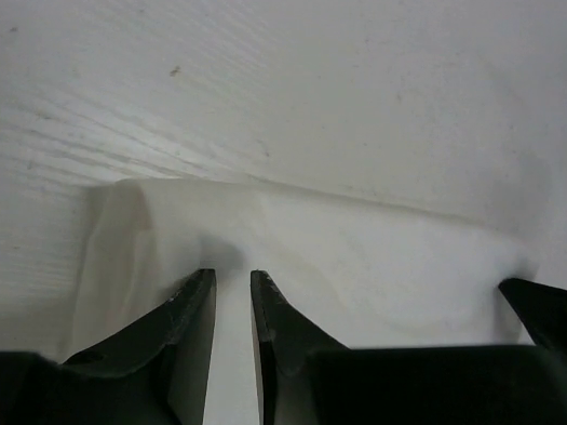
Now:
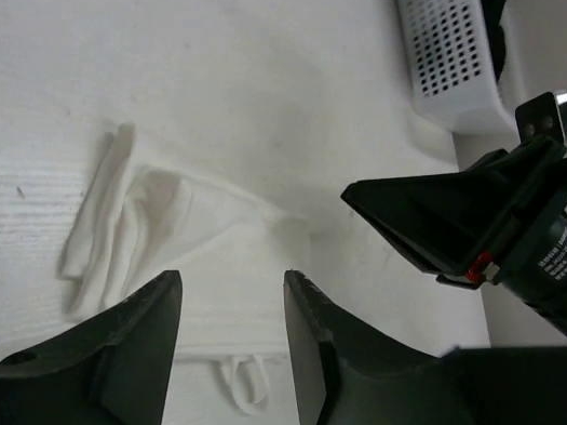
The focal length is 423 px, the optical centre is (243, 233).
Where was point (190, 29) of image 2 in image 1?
[406, 80]
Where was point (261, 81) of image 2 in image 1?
[455, 151]
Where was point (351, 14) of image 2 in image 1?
[563, 88]
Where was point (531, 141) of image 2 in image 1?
moved
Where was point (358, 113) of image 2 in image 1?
[535, 203]
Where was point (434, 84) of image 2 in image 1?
out of view
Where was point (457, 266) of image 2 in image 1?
moved
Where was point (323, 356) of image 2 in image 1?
on the gripper
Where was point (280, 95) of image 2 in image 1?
[468, 171]
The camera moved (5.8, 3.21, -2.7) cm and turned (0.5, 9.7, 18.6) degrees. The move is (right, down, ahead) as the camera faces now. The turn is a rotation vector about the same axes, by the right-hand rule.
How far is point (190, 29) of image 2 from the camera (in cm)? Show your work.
In image 1: (406, 80)
Lens distortion: small
With the camera's turn undone = (406, 80) rotated by (-0.5, -9.7, -18.6) degrees = (276, 59)
Shift in x = 276 - 190 = 86 px
Pixels from centre = 276 - 243 = 33 px
Depth = (focal length · move right - pixels from centre · move ahead) / shift = (423 · 5.8 - 33 · (-2.7)) / 86 = (2453.4 - (-89.1)) / 86 = 2542.5 / 86 = 29.6 cm
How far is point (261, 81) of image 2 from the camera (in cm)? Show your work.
In image 1: (455, 151)
Lens distortion: small
With the camera's turn undone = (455, 151) rotated by (-0.5, -9.7, -18.6) degrees = (339, 111)
Shift in x = 339 - 261 = 78 px
Pixels from centre = 339 - 243 = 96 px
Depth = (focal length · move right - pixels from centre · move ahead) / shift = (423 · 5.8 - 96 · (-2.7)) / 78 = (2453.4 - (-259.2)) / 78 = 2712.6 / 78 = 34.8 cm
